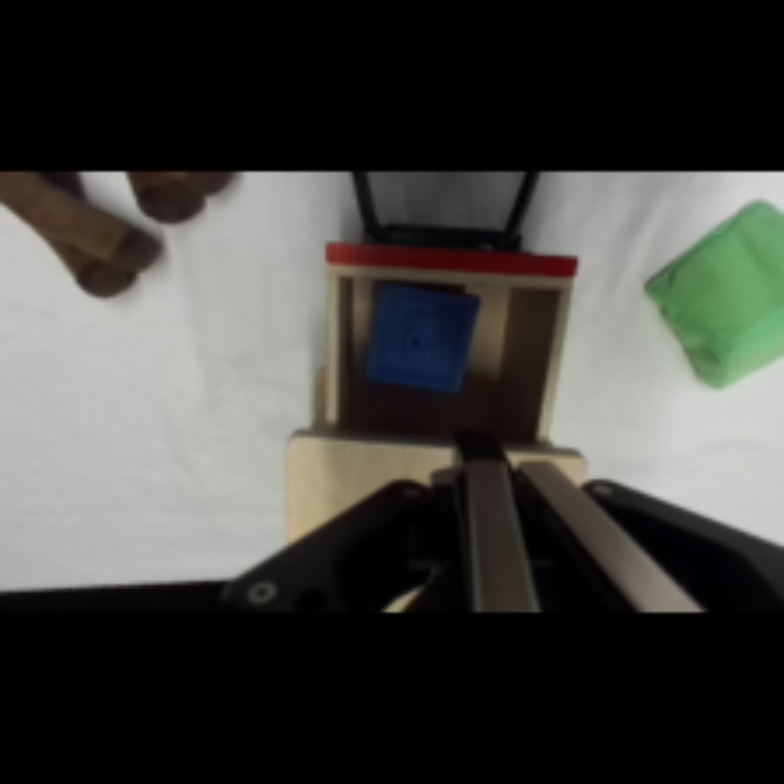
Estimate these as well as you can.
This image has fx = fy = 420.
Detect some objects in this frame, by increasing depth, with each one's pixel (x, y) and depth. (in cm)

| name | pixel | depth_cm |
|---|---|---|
| blue square block | [418, 337] | 23.7 |
| green cloth block | [722, 299] | 26.1 |
| wooden drawer box | [509, 393] | 27.6 |

